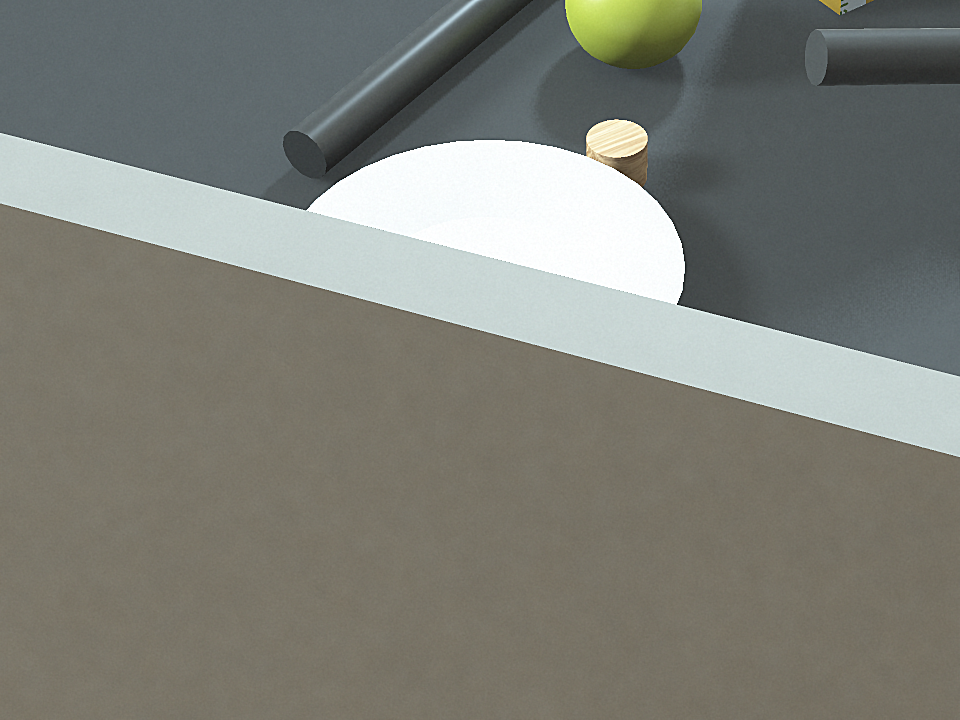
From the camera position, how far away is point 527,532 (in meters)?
0.49

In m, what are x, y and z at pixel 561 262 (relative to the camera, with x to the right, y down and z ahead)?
(0.035, -0.041, 1.038)

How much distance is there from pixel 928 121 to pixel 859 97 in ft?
0.11

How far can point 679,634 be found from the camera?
493mm

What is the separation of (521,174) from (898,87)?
189mm

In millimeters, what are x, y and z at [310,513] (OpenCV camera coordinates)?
(-36, 32, 516)

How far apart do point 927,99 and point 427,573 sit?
2.177ft

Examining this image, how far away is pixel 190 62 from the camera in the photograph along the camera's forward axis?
1160 millimetres

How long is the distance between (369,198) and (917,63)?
0.25 metres

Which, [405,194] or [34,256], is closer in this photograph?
[34,256]

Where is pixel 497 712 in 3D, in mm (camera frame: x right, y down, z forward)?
(4, 77, 536)

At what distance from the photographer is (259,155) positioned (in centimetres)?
110.6

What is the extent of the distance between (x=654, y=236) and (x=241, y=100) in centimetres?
22.3

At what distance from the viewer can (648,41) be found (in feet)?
3.65

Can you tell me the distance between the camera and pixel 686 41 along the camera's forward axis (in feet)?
3.70

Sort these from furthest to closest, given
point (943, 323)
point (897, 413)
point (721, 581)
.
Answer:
point (943, 323) → point (721, 581) → point (897, 413)

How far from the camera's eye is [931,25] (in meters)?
1.16

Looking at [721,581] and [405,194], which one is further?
[405,194]

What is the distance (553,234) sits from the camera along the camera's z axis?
105.2cm

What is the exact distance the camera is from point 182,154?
3.636 ft

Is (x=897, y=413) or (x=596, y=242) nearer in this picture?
(x=897, y=413)

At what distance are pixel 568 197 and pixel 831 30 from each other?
15.8 cm

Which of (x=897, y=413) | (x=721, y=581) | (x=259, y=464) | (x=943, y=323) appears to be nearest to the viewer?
(x=897, y=413)
